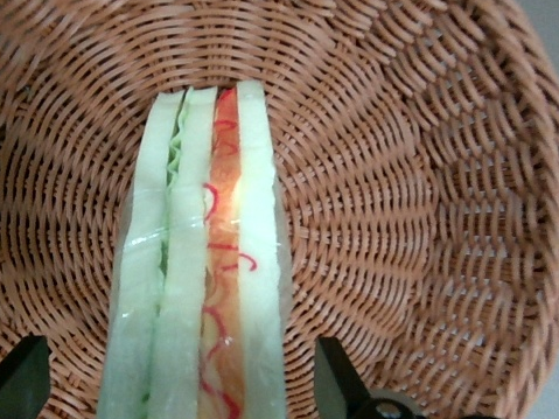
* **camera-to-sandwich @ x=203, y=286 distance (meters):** 0.135
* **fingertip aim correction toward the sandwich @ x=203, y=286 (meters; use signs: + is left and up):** [-0.007, 0.030]
